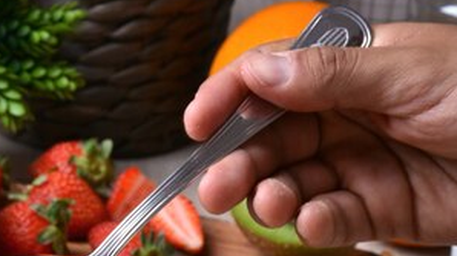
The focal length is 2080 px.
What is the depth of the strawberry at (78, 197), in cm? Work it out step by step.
Edges: (40, 176), (94, 226)
Physical size ≈ 3.5 cm
Size in the image = √((94 - 40)² + (226 - 176)²) = 74 px
Depth = focal length · physical size / size in the image = 2080 · 3.5 / 74 = 98.4 cm
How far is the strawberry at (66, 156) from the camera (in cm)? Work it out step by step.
Edges: (31, 165), (112, 169)
Physical size ≈ 4.0 cm
Size in the image = √((112 - 31)² + (169 - 165)²) = 81 px
Depth = focal length · physical size / size in the image = 2080 · 4.0 / 81 = 102.7 cm
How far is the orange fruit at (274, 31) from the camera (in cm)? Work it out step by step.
Edges: (217, 52), (325, 5)
Physical size ≈ 6.0 cm
Size in the image = √((325 - 217)² + (52 - 5)²) = 118 px
Depth = focal length · physical size / size in the image = 2080 · 6.0 / 118 = 105.8 cm
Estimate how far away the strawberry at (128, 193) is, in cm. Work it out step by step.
Edges: (110, 217), (149, 177)
Physical size ≈ 2.7 cm
Size in the image = √((149 - 110)² + (217 - 177)²) = 56 px
Depth = focal length · physical size / size in the image = 2080 · 2.7 / 56 = 100.3 cm
